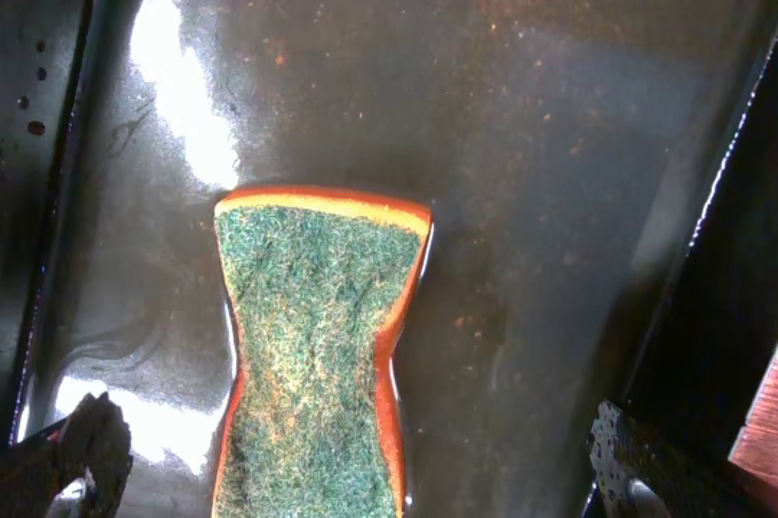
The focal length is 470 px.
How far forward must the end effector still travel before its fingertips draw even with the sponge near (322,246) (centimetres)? ~3.5 cm.
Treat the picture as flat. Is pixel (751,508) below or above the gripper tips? Below.
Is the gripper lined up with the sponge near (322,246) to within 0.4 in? No.
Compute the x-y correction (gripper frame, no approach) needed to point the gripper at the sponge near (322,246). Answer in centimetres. 0.9 cm left and 2.4 cm up.
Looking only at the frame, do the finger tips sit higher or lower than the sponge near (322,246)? Lower.
